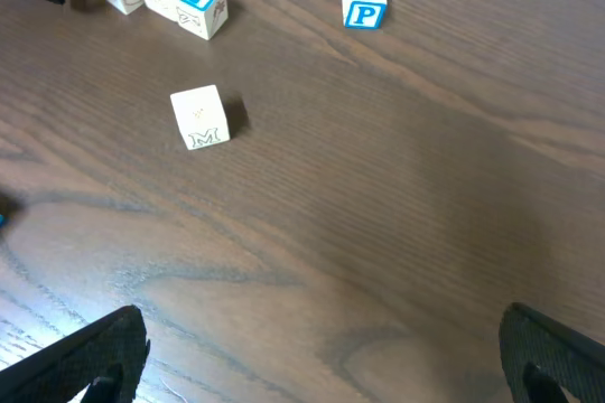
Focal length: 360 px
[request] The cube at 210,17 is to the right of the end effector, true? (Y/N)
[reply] N
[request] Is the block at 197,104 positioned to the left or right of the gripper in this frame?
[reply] left
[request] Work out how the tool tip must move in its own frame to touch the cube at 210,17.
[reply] 82 millimetres to the left, then 83 millimetres up, then 230 millimetres forward
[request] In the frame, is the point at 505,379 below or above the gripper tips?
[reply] below
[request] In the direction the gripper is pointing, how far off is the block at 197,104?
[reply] ~171 millimetres
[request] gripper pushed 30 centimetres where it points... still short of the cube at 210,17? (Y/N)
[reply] N
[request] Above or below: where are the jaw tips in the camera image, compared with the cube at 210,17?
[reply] below
